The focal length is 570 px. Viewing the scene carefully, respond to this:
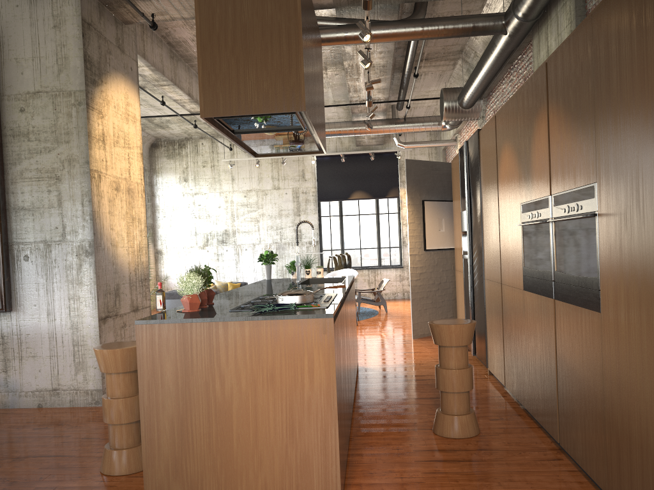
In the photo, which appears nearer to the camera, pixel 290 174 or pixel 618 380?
pixel 618 380

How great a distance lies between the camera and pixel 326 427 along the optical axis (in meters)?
3.47

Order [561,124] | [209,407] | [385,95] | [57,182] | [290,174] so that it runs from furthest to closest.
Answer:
[290,174] → [385,95] → [57,182] → [561,124] → [209,407]

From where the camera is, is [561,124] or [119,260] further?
[119,260]

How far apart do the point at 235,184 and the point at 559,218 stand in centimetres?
1421

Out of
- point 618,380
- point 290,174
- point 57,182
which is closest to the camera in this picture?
point 618,380

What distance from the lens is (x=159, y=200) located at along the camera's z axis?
17.6 m

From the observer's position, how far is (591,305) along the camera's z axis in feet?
11.8

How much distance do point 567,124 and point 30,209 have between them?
5.53m

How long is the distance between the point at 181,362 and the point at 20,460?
2.29m

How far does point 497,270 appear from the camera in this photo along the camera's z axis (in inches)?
245

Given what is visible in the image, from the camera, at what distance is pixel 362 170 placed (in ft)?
56.0

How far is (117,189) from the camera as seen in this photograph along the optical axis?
6918 millimetres

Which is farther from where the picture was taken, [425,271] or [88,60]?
[425,271]

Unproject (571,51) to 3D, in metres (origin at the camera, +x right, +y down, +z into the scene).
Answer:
(1.62, -1.40, 3.75)

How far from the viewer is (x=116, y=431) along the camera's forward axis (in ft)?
14.3

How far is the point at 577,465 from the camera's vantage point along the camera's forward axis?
411 cm

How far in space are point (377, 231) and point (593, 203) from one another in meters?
13.7

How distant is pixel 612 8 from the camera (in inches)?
123

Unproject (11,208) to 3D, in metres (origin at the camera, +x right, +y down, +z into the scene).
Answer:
(-3.52, -0.61, 6.33)

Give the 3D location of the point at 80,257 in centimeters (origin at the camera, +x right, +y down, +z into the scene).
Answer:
(-274, -6, 628)

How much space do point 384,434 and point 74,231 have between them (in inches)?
158

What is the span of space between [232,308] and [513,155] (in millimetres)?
3075
